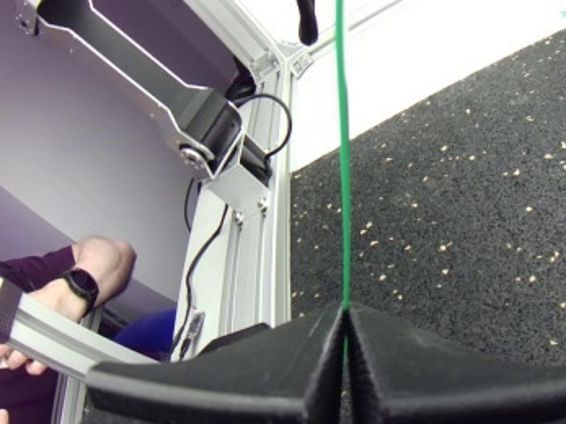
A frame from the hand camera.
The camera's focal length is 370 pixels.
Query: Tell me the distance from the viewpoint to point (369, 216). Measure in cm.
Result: 35.3
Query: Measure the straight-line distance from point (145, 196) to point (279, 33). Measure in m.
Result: 1.188
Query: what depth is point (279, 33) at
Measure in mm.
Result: 719
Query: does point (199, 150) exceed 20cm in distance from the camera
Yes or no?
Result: Yes.
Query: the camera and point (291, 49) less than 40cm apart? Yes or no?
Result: No.
